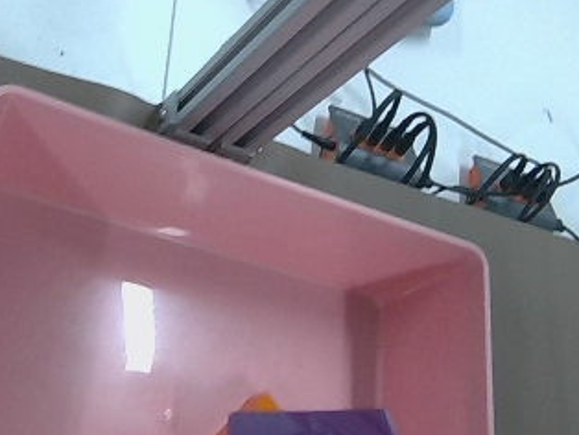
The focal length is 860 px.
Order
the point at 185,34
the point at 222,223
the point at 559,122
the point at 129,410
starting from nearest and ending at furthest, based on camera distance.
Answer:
the point at 129,410, the point at 222,223, the point at 185,34, the point at 559,122

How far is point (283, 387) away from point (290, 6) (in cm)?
26.4

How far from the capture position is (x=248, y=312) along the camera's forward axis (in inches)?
22.67

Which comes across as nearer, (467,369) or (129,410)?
(129,410)

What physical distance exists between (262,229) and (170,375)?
4.18 inches

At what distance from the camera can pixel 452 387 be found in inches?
22.03

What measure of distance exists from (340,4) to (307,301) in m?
0.263

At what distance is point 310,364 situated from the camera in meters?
0.590

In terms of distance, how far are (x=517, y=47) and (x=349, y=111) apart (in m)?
0.336

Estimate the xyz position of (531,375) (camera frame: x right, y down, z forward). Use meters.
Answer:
(0.197, 0.128, 0.717)

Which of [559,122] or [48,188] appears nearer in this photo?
[48,188]

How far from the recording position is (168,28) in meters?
0.778

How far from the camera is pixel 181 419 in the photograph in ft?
1.707

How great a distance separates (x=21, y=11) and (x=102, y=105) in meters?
0.193

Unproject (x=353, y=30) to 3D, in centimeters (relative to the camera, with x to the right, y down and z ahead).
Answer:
(3.1, -9.2, 41.6)

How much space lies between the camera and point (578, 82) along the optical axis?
107.9cm

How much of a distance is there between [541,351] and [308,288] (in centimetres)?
23.9

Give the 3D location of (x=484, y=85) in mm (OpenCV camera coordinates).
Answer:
(221, -150, 975)

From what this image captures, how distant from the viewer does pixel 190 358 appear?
538mm

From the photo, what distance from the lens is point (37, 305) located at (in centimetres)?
49.5

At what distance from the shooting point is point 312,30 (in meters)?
0.418

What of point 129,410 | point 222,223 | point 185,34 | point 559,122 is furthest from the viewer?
point 559,122
